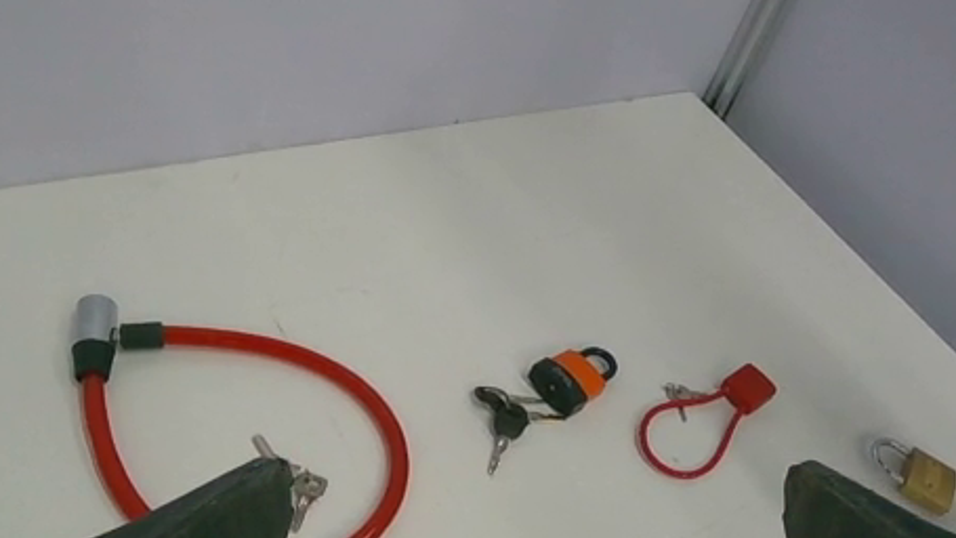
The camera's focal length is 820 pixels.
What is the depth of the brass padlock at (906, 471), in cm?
62.0
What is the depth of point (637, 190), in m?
0.812
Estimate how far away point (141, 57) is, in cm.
57.4
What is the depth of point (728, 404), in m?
0.661
